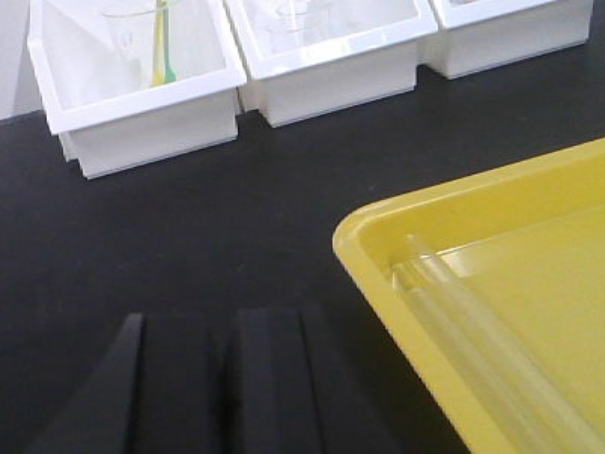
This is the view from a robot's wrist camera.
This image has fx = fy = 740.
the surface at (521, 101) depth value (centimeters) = 59
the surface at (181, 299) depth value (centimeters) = 42
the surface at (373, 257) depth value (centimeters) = 41
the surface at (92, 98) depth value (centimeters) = 70
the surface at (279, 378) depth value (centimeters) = 10
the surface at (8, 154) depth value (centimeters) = 65
